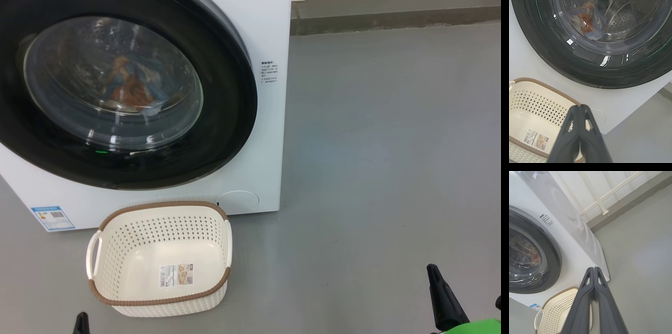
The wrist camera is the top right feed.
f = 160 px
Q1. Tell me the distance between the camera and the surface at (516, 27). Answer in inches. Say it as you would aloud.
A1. Eighteen inches

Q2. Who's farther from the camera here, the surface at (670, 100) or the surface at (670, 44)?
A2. The surface at (670, 100)

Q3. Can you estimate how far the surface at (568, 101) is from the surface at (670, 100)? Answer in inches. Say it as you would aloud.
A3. Fifty inches

